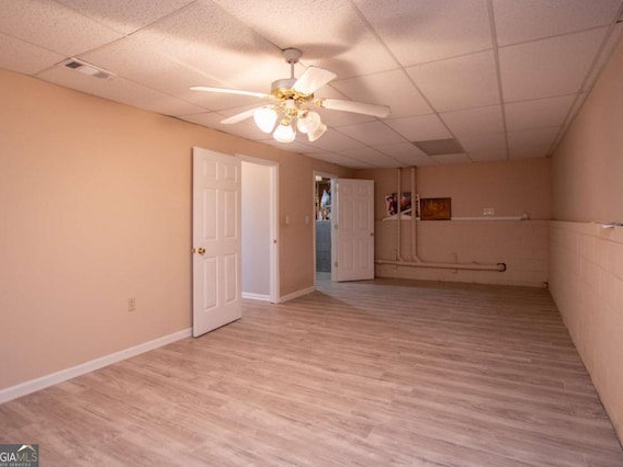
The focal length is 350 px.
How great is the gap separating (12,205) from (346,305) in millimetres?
3842

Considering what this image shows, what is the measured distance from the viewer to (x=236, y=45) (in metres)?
2.17

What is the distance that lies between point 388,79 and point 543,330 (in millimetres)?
3156

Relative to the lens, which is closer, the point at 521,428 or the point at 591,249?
the point at 521,428

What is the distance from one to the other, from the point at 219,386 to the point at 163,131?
8.23 ft

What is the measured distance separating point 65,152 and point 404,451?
10.5 ft

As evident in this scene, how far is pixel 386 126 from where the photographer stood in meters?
4.01

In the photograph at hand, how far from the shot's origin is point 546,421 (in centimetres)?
210

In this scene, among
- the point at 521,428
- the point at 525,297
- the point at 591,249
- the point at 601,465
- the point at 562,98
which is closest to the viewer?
the point at 601,465

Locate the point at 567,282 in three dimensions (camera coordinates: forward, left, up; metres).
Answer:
(3.80, -2.81, -0.53)

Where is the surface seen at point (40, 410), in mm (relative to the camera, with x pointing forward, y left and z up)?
(2391, 1792, -1171)

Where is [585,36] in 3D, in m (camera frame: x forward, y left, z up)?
(2.04, -1.62, 1.16)

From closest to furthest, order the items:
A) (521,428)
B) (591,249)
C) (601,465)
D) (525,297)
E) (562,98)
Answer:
(601,465)
(521,428)
(591,249)
(562,98)
(525,297)

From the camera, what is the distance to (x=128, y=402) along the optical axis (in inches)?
97.3

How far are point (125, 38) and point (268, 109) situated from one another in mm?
897

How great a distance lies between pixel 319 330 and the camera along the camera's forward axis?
13.1ft

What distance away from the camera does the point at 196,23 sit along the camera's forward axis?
195 centimetres

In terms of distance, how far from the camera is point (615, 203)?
220 centimetres

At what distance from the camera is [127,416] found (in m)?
2.30

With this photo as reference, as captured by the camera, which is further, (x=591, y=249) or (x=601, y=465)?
(x=591, y=249)

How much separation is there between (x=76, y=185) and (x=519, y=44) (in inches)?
133

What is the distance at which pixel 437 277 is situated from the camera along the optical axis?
6.97 meters

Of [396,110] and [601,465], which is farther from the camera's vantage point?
[396,110]
